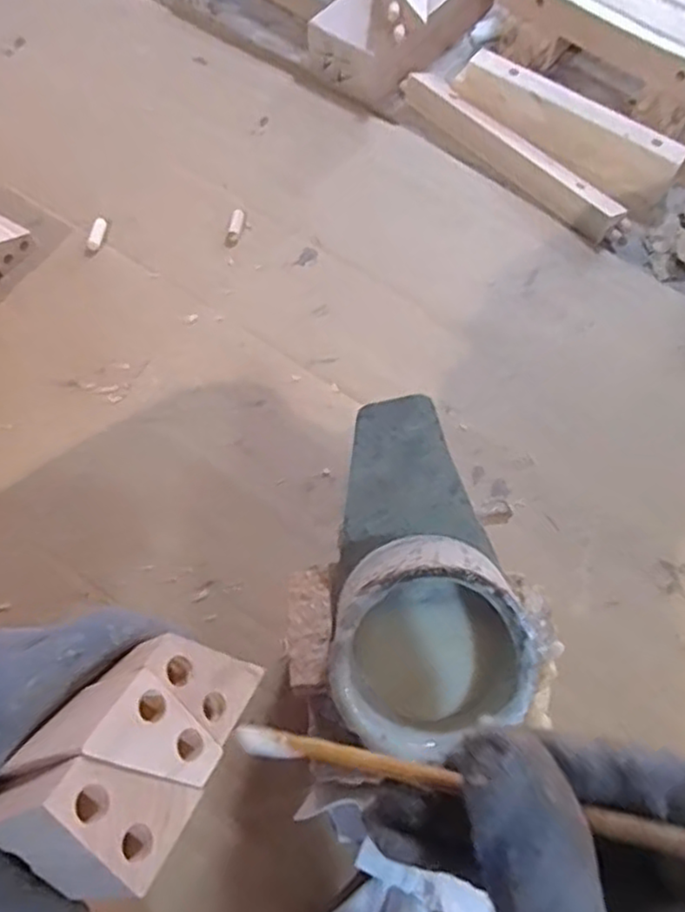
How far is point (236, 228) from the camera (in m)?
0.614
